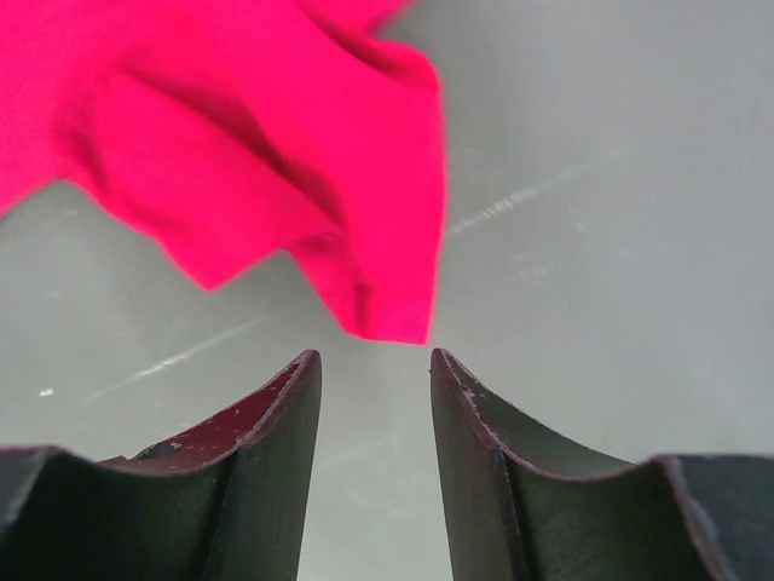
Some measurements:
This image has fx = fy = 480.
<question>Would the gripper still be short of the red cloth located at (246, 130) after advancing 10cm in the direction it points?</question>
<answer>No</answer>
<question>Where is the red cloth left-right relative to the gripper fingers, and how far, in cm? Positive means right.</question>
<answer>-4.8</answer>
